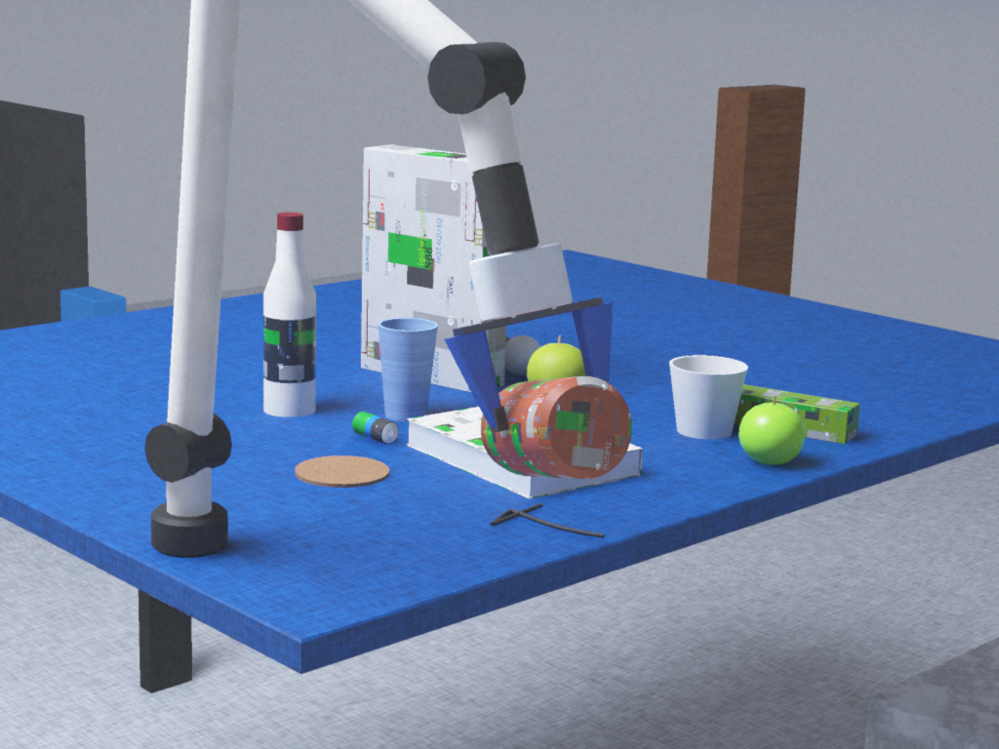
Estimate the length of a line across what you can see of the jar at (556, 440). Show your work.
Real size ≈ 7.2 cm
Opposite edges: (556, 378), (556, 477)
Apparent size = 477 - 378 = 99 px
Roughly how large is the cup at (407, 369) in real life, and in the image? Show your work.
Real size ≈ 12.3 cm
Opposite edges: (407, 318), (407, 420)
Apparent size = 420 - 318 = 102 px
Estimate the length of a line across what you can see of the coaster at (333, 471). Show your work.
Real size ≈ 9.6 cm
Opposite edges: (295, 471), (388, 471)
Apparent size = 388 - 295 = 93 px
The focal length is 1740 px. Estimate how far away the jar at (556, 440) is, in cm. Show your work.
Distance from the camera = focal length * real size / apparent size = 1740 * 7.2 / 99 = 126.5 cm
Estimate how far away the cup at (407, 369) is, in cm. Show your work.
Distance from the camera = focal length * real size / apparent size = 1740 * 12.3 / 102 = 209.8 cm
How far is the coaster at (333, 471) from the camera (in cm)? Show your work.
Distance from the camera = focal length * real size / apparent size = 1740 * 9.6 / 93 = 179.6 cm
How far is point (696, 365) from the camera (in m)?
2.02
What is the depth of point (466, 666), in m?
3.56
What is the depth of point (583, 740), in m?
3.25
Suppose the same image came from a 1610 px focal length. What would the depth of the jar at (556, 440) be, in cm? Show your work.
Distance from the camera = focal length * real size / apparent size = 1610 * 7.2 / 99 = 117.1 cm
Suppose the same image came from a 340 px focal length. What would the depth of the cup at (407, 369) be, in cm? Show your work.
Distance from the camera = focal length * real size / apparent size = 340 * 12.3 / 102 = 41.0 cm
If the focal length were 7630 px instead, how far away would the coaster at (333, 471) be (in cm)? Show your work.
Distance from the camera = focal length * real size / apparent size = 7630 * 9.6 / 93 = 787.6 cm
